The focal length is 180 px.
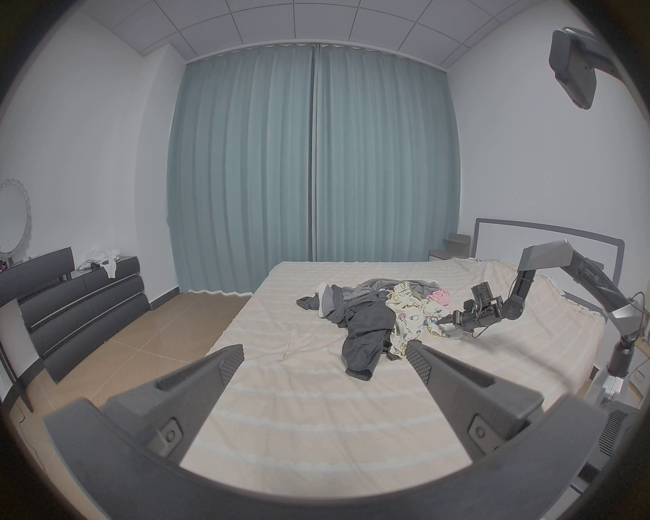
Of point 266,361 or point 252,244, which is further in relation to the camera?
point 252,244

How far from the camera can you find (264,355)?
43.9cm

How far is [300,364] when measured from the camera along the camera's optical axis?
1.370ft

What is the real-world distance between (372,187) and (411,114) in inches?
40.00

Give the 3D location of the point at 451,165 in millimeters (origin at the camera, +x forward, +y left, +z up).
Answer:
(1610, -1484, 1105)

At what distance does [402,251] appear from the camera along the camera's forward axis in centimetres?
176.4

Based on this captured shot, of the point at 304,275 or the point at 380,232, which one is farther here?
the point at 380,232

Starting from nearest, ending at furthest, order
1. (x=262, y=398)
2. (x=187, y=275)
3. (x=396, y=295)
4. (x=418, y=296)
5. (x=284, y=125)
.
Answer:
(x=262, y=398), (x=396, y=295), (x=418, y=296), (x=284, y=125), (x=187, y=275)

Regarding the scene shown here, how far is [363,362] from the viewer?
384 mm

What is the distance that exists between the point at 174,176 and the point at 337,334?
2166 mm

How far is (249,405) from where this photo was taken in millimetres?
282

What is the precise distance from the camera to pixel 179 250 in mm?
1586

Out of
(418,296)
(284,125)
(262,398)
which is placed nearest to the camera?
(262,398)

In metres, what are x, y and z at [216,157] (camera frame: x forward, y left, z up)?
(1.423, 1.070, 1.012)

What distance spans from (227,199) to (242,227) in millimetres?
324

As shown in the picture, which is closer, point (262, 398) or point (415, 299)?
point (262, 398)

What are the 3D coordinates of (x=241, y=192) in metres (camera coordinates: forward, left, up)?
(1.536, 0.790, 0.652)

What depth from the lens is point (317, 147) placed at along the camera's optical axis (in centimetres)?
146.2

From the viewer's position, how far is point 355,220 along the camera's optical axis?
165.1 cm

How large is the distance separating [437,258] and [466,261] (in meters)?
0.481

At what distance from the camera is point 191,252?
1.619 meters

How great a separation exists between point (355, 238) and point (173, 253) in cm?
198.9

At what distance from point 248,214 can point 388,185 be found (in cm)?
139.2
